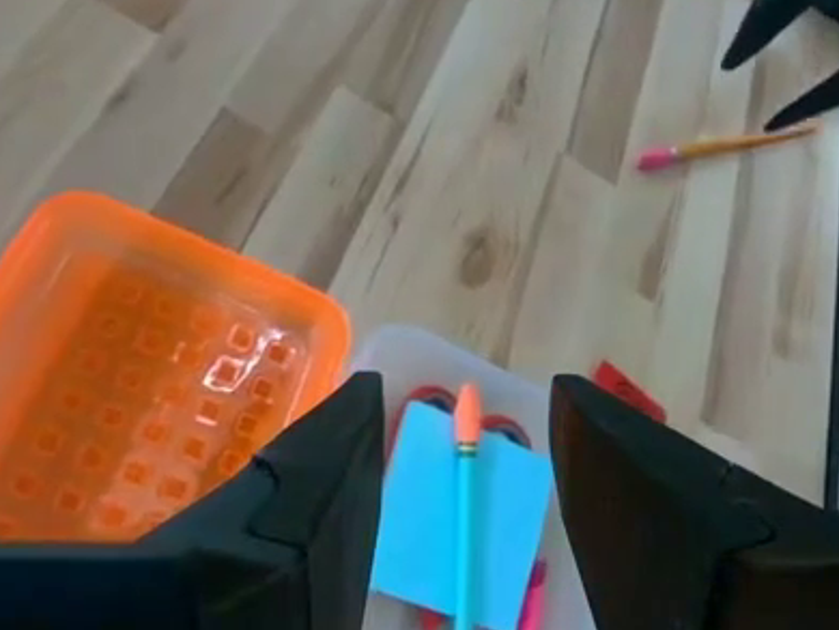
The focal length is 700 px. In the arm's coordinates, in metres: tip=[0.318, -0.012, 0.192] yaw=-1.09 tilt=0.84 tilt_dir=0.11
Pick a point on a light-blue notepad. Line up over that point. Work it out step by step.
Light-blue notepad: at (414, 560)
Spot straight below the gripper: (253, 526)
Error right in the image: about 0.062 m
Error up in the image: about -0.012 m
Image right, in the arm's axes = (cos(yaw), sin(yaw)) = (cos(-1.09), sin(-1.09)) = (0.462, -0.887)
Image up, in the arm's axes = (-sin(yaw), cos(yaw)) = (0.887, 0.462)
Move = error right * image right + error up * image up = 0.062 * (0.462, -0.887) + (-0.012) * (0.887, 0.462) = (0.018, -0.061) m
New position = tip + move = (0.318, -0.012) + (0.018, -0.061) = (0.336, -0.073) m
Length of the move = sqrt(0.018^2 + (-0.061)^2) = 0.064 m
Lined up before the move (within 0.02 m)? 0.064 >= 0.02, so no
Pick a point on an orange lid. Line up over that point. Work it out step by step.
Orange lid: at (136, 355)
Spot straight below the gripper: (253, 526)
Error right in the image: about -0.055 m
Error up in the image: about 0.066 m
Image right, in the arm's axes = (cos(yaw), sin(yaw)) = (cos(-1.09), sin(-1.09)) = (0.462, -0.887)
Image up, in the arm's axes = (-sin(yaw), cos(yaw)) = (0.887, 0.462)
Move = error right * image right + error up * image up = -0.055 * (0.462, -0.887) + 0.066 * (0.887, 0.462) = (0.033, 0.079) m
New position = tip + move = (0.318, -0.012) + (0.033, 0.079) = (0.351, 0.067) m
Length of the move = sqrt(0.033^2 + 0.079^2) = 0.086 m
Lined up before the move (within 0.02 m)? 0.086 >= 0.02, so no
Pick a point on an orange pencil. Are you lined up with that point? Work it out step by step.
Orange pencil: at (661, 155)
Spot straight below the gripper: (253, 526)
Error right in the image: about 0.244 m
Error up in the image: about 0.241 m
Image right, in the arm's axes = (cos(yaw), sin(yaw)) = (cos(-1.09), sin(-1.09)) = (0.462, -0.887)
Image up, in the arm's axes = (-sin(yaw), cos(yaw)) = (0.887, 0.462)
Move = error right * image right + error up * image up = 0.244 * (0.462, -0.887) + 0.241 * (0.887, 0.462) = (0.326, -0.105) m
New position = tip + move = (0.318, -0.012) + (0.326, -0.105) = (0.644, -0.117) m
Length of the move = sqrt(0.326^2 + (-0.105)^2) = 0.342 m
Lined up (within 0.02 m)? 0.342 >= 0.02, so no
